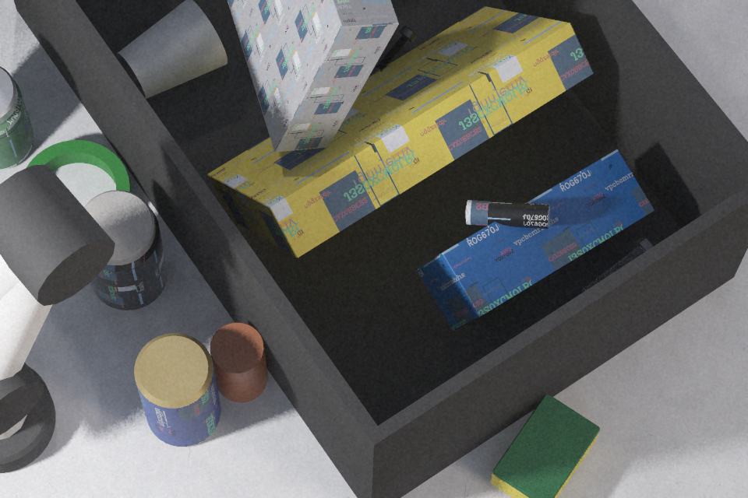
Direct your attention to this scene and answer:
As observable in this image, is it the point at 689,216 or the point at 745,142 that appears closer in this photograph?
the point at 745,142

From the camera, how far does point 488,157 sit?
1.975 m

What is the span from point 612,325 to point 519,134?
0.261 metres

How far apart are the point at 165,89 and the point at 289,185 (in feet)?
0.753

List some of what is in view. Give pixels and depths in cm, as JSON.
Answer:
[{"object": "cylinder", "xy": [239, 362], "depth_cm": 181.3}]

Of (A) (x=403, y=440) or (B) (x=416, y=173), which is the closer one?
(A) (x=403, y=440)

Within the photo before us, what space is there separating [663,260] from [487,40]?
0.296 m

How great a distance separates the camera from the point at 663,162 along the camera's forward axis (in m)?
1.900

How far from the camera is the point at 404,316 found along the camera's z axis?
1.915m

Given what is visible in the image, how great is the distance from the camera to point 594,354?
1850 mm

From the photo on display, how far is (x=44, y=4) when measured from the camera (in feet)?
6.122

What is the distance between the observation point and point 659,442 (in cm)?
187.7

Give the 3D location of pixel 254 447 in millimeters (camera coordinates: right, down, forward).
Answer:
(-105, 174, 1871)

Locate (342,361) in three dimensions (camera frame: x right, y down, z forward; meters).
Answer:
(-0.028, 0.101, 1.899)

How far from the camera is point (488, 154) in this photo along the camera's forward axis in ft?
6.482

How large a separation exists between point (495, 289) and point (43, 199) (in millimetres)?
404

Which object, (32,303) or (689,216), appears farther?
(689,216)

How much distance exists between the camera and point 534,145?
1980 millimetres
